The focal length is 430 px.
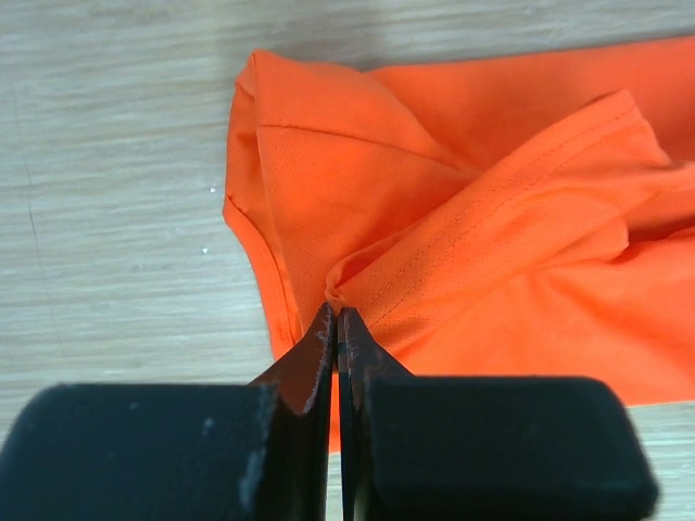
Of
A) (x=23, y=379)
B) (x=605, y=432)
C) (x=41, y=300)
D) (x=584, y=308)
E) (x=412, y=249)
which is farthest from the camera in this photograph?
(x=23, y=379)

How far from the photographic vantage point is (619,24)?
206mm

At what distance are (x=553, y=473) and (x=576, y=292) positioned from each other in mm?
241

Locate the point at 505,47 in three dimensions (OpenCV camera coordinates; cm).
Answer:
(7.9, -10.8, 21.1)

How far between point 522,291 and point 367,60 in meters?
0.153

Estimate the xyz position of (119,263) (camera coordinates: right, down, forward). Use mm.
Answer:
(-140, 0, 260)

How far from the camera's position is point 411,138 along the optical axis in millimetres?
201

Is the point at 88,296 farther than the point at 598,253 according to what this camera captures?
Yes

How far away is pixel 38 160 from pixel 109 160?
4.1 cm

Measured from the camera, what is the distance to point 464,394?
34mm

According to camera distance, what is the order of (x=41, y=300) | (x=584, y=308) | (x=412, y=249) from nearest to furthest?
(x=412, y=249) → (x=584, y=308) → (x=41, y=300)

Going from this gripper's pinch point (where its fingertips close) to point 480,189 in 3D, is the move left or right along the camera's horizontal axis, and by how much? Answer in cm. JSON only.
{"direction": "right", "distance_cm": 5.2}

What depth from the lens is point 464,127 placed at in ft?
0.719

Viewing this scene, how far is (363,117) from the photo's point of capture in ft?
0.618

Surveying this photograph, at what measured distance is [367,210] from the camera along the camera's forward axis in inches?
7.63

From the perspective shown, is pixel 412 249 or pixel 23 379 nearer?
pixel 412 249

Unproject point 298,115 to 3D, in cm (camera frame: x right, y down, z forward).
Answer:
(-2.1, -6.3, 18.1)

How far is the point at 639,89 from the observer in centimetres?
21.0

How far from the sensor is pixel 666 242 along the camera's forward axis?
0.216 m

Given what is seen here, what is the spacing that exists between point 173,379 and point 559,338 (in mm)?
253

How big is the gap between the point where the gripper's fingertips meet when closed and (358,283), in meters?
0.014

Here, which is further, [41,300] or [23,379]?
[23,379]

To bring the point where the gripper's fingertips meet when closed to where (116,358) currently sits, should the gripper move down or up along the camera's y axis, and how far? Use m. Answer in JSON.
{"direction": "down", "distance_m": 0.046}

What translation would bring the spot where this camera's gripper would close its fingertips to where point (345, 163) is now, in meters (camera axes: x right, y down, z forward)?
(0.002, -0.062, 0.040)

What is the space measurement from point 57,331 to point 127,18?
7.80 inches

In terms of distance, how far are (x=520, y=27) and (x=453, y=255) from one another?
131mm

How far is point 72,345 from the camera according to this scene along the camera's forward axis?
28.2 centimetres
